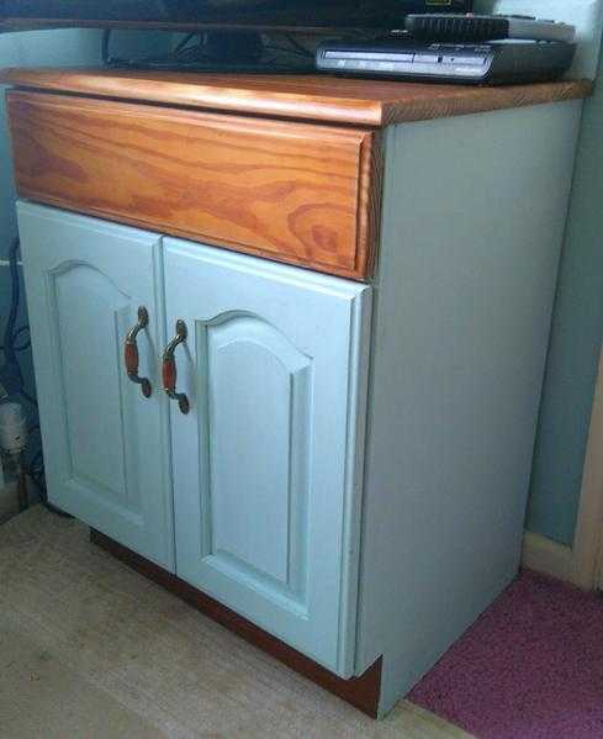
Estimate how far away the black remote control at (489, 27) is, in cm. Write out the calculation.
Opposite edges: (404, 27), (574, 27)
Physical span across the line of sight ≈ 19.9 cm
Span in the image = 574 - 404 = 170 px
Focal length ≈ 820 px
Depth = focal length * physical span / span in the image = 820 * 19.9 / 170 = 96.0 cm
